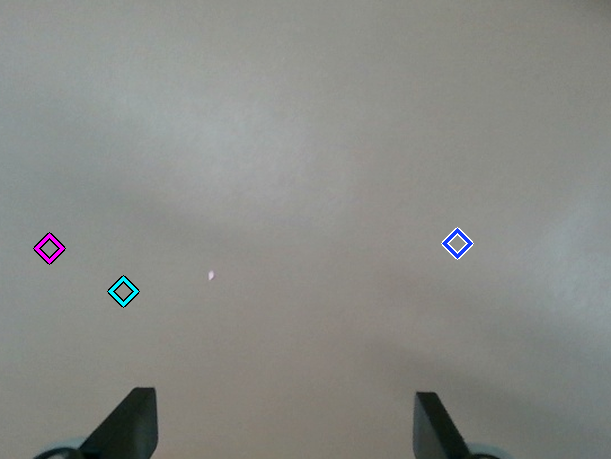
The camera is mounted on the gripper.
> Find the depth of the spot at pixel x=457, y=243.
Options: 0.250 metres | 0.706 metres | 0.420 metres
0.420 metres
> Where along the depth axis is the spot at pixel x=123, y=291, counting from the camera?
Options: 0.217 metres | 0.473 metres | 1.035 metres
0.473 metres
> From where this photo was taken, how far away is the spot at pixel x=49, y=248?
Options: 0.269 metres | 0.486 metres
0.486 metres
